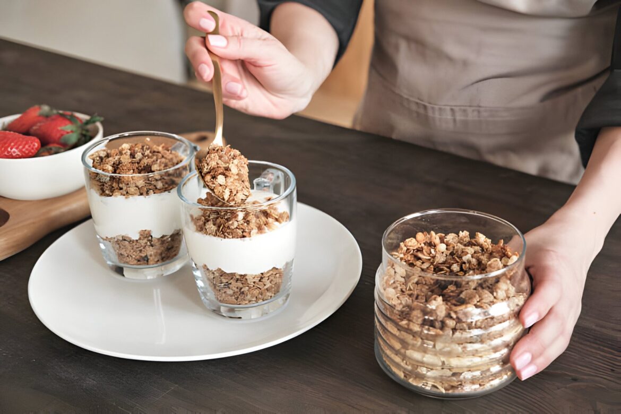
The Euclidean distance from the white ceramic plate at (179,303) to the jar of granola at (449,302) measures 0.23 m.
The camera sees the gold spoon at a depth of 0.78 m.
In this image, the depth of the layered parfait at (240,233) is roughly 0.68 m.
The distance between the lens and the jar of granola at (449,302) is 0.61 m.
